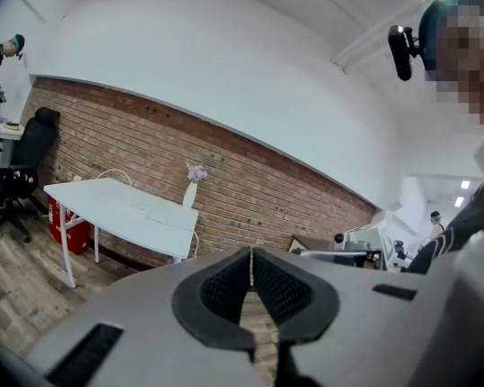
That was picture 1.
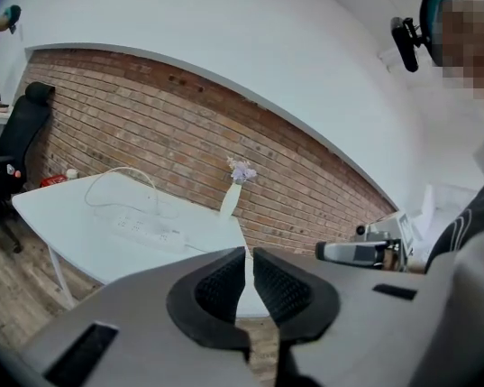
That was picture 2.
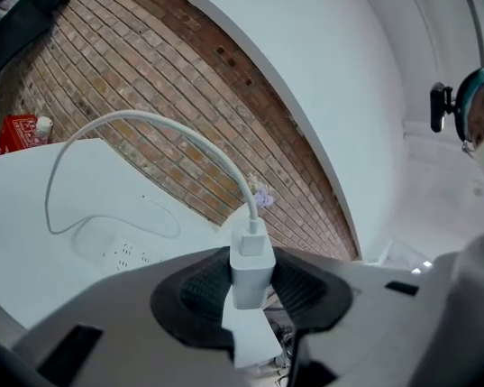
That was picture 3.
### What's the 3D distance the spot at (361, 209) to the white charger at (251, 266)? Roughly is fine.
~57 inches

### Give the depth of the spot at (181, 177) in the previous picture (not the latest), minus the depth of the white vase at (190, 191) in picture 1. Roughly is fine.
-8 inches

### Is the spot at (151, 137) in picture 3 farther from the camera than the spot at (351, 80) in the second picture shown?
no

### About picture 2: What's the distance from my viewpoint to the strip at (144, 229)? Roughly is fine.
~14 inches

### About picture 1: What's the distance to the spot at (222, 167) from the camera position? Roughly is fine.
~43 inches

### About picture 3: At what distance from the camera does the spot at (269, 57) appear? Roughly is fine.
~14 inches

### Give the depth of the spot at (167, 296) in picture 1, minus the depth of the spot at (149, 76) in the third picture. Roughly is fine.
-13 inches

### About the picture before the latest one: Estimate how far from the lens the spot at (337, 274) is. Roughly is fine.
~2 inches

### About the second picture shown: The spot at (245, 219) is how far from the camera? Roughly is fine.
~35 inches

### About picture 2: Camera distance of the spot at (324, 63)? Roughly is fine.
~23 inches

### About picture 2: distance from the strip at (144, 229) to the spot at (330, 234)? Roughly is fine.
~54 inches

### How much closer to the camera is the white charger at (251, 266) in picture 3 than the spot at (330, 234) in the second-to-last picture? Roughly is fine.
40 inches

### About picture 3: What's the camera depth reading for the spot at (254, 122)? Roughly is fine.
~23 inches

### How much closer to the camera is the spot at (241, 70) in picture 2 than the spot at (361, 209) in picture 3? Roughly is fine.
19 inches

